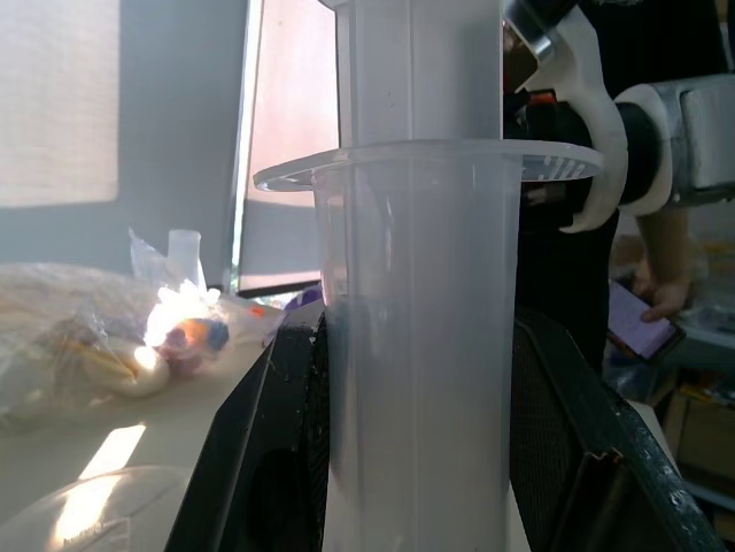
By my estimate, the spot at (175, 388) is 50 cm from the camera.
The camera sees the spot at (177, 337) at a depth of 50 cm.
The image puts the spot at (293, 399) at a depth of 6 cm.
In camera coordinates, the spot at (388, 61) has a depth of 8 cm.
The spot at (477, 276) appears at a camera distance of 7 cm.
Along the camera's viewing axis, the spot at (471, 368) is 8 cm out.
